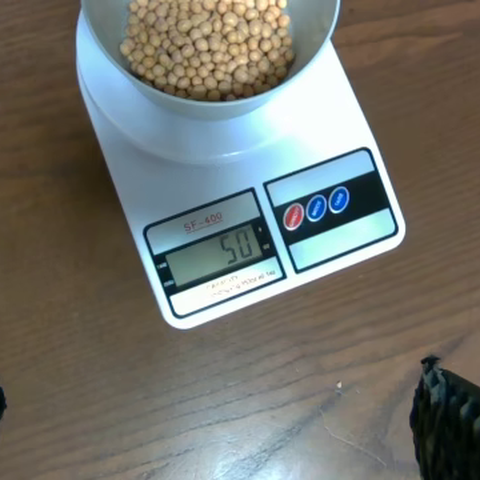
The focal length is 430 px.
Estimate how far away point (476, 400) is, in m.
0.076
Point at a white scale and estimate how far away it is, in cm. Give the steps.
Pixel: (258, 199)
Edges: (114, 180), (353, 93)
Size in pixels = √((353 - 114)² + (180 - 93)²) = 254 px
Real size ≈ 15.2 cm
Depth = focal length × real size / size in pixels = 430 × 15.2 / 254 = 25.7 cm
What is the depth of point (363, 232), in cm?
25.8
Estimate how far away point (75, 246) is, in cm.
25.9
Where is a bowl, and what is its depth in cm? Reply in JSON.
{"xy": [114, 27], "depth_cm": 21.9}
